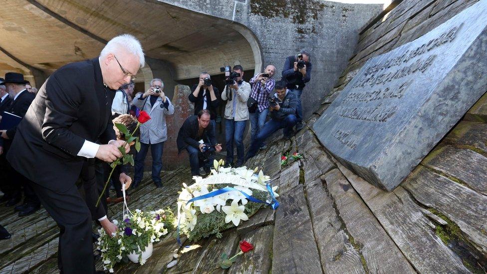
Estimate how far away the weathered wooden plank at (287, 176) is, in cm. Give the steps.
Edge pixels: (298, 162), (280, 194)
Real size ≈ 40.7 cm
Size in pixels = √((298 − 280)² + (194 − 162)²) = 37 px
Focal length ≈ 290 px
Depth = focal length × real size ÷ size in pixels = 290 × 40.7 ÷ 37 = 319.0 cm
